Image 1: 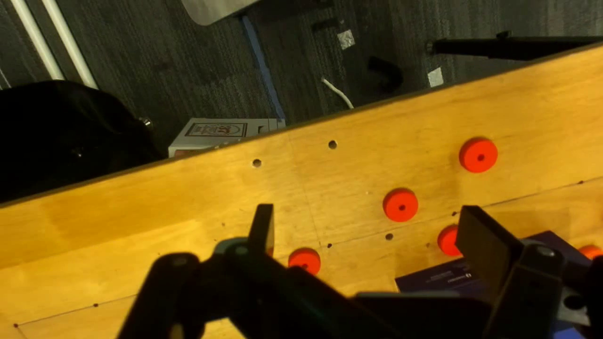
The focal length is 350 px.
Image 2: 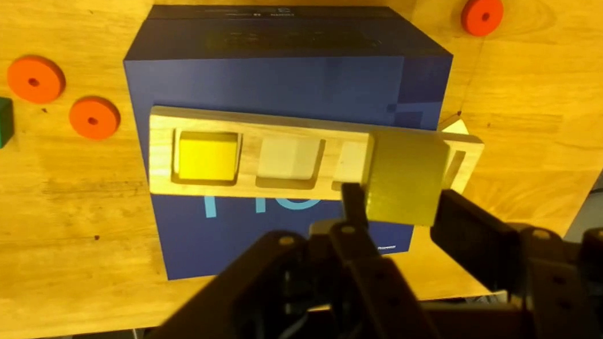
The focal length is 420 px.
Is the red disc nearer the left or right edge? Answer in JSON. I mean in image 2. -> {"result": "right"}
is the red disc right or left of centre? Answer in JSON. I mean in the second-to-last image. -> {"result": "right"}
